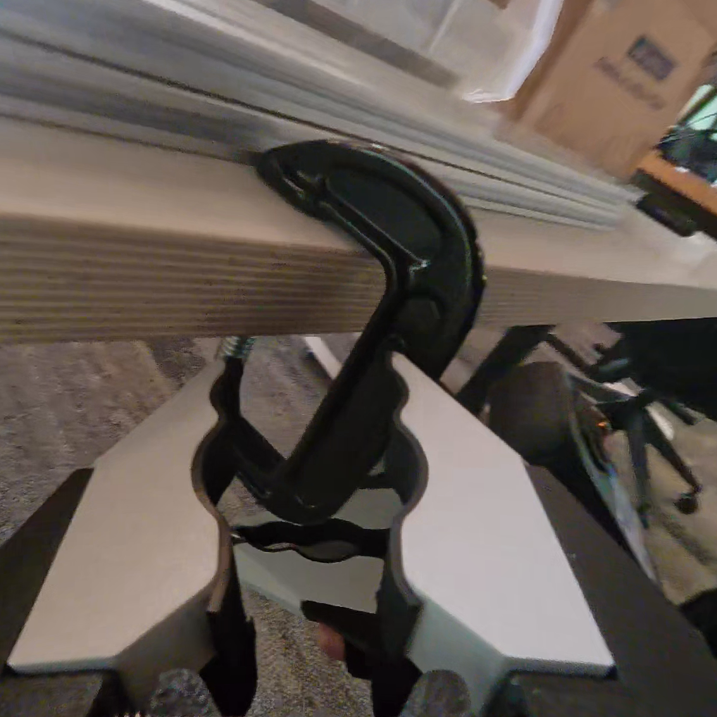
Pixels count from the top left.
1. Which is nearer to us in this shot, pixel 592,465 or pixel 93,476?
Pixel 93,476.
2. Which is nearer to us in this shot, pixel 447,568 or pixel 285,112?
Pixel 447,568.
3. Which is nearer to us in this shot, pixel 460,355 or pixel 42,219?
Pixel 42,219.
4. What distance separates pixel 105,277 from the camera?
106 millimetres.
